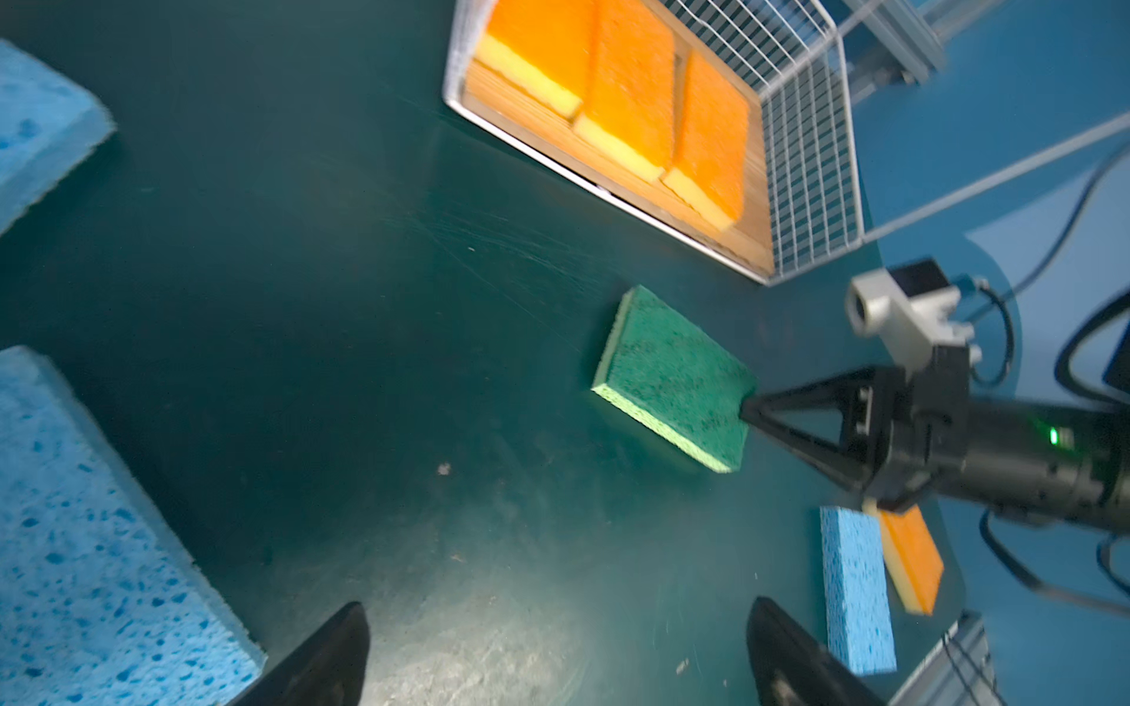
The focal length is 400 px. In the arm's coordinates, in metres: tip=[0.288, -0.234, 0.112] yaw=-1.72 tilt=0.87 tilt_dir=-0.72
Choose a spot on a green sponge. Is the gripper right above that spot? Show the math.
Green sponge: at (668, 376)
Going straight down, the gripper lands at: (439, 537)
Gap right in the picture ≈ 0.132 m
Gap up in the picture ≈ 0.080 m
Picture right, in the arm's axes = (cos(yaw), sin(yaw)) = (cos(-1.72), sin(-1.72)) = (-0.149, -0.989)
Picture up, in the arm's axes = (-sin(yaw), cos(yaw)) = (0.989, -0.149)
Move = gap right × picture right + gap up × picture up = 0.132 × (-0.149, -0.989) + 0.080 × (0.989, -0.149) = (0.059, -0.142) m
New position = tip + move = (0.288, -0.234) + (0.059, -0.142) = (0.347, -0.376) m
Length of the move = √(0.059² + (-0.142)²) = 0.154 m
Lined up (within 0.02 m)? 0.154 ≥ 0.02, so no
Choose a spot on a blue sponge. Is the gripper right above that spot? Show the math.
Blue sponge: at (861, 638)
Going straight down, the gripper lands at: (439, 537)
Gap right in the picture ≈ 0.342 m
Gap up in the picture ≈ -0.098 m
Picture right, in the arm's axes = (cos(yaw), sin(yaw)) = (cos(-1.72), sin(-1.72)) = (-0.149, -0.989)
Picture up, in the arm's axes = (-sin(yaw), cos(yaw)) = (0.989, -0.149)
Move = gap right × picture right + gap up × picture up = 0.342 × (-0.149, -0.989) + (-0.098) × (0.989, -0.149) = (-0.148, -0.324) m
New position = tip + move = (0.288, -0.234) + (-0.148, -0.324) = (0.140, -0.558) m
Length of the move = √((-0.148)² + (-0.324)²) = 0.356 m
Lined up (within 0.02 m)? 0.356 ≥ 0.02, so no
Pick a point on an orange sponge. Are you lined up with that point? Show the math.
Orange sponge: at (625, 121)
Going straight down, the gripper lands at: (439, 537)
Gap right in the picture ≈ 0.088 m
Gap up in the picture ≈ 0.223 m
Picture right, in the arm's axes = (cos(yaw), sin(yaw)) = (cos(-1.72), sin(-1.72)) = (-0.149, -0.989)
Picture up, in the arm's axes = (-sin(yaw), cos(yaw)) = (0.989, -0.149)
Move = gap right × picture right + gap up × picture up = 0.088 × (-0.149, -0.989) + 0.223 × (0.989, -0.149) = (0.207, -0.120) m
New position = tip + move = (0.288, -0.234) + (0.207, -0.120) = (0.495, -0.354) m
Length of the move = √(0.207² + (-0.120)²) = 0.239 m
Lined up (within 0.02 m)? 0.239 ≥ 0.02, so no
